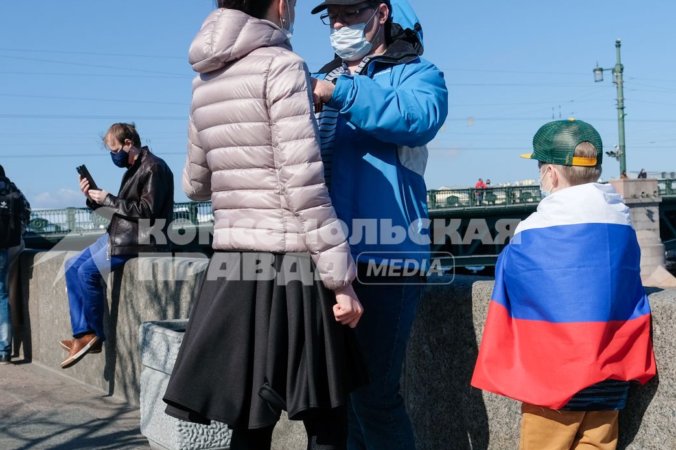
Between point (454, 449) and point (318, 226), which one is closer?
point (318, 226)

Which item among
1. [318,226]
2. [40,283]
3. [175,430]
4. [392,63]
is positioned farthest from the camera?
[40,283]

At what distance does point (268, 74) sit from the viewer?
237cm

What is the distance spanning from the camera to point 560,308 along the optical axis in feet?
8.16

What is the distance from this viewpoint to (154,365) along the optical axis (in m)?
4.34

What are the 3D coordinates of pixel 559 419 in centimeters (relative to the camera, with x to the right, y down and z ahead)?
(61, 54, 253)

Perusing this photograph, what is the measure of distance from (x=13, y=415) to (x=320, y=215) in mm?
3570

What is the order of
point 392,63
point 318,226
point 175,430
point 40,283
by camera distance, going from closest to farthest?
point 318,226 < point 392,63 < point 175,430 < point 40,283

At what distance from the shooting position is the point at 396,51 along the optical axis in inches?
112

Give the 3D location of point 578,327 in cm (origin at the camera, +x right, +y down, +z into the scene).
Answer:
(64, 27, 246)

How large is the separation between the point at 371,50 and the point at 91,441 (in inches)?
109

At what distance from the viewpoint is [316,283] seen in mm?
2442

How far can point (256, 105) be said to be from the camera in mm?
2389

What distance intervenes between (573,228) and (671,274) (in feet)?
176

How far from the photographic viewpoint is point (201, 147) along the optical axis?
8.60 ft

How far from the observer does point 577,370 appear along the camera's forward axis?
2.44 m

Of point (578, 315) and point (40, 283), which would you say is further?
point (40, 283)

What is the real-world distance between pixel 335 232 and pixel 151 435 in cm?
235

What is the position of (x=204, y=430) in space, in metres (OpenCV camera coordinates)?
(-0.61, 0.95, 4.07)

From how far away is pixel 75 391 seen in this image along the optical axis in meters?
5.91

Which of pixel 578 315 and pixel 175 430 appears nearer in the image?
pixel 578 315

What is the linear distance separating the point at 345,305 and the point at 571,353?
0.62 m

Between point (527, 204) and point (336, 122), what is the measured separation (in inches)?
1483
